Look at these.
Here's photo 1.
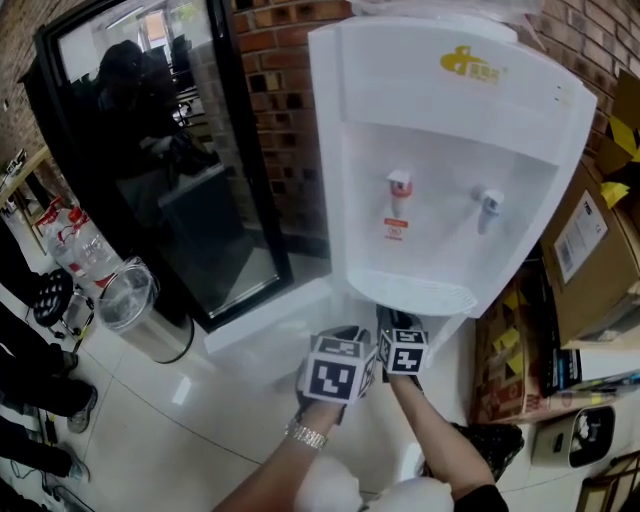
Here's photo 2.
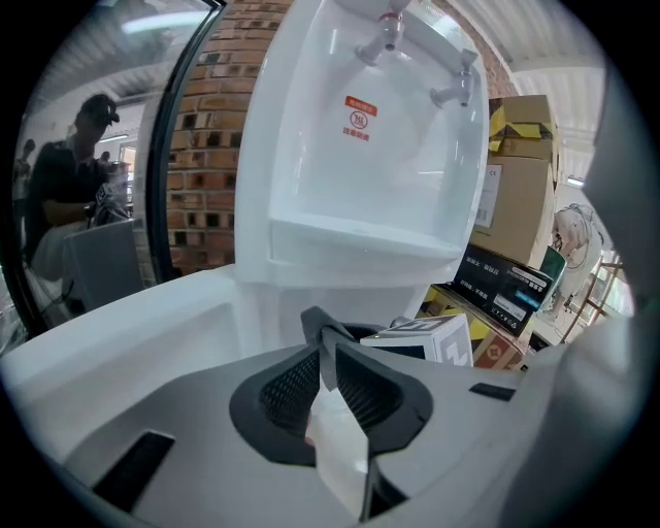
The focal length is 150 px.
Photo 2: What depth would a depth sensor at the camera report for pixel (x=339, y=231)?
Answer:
9.7 cm
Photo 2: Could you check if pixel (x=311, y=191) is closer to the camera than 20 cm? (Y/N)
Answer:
Y
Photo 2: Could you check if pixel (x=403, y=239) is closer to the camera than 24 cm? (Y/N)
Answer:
Y
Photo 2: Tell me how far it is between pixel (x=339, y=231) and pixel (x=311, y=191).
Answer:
5.7 cm
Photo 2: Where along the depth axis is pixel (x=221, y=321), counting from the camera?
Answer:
11.6 cm
